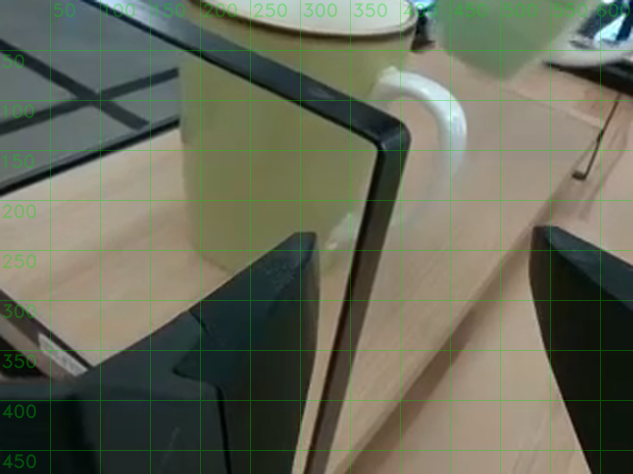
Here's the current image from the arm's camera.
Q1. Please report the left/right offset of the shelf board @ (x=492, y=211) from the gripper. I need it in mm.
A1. right 63 mm

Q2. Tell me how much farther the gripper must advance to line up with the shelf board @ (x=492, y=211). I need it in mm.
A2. 234 mm

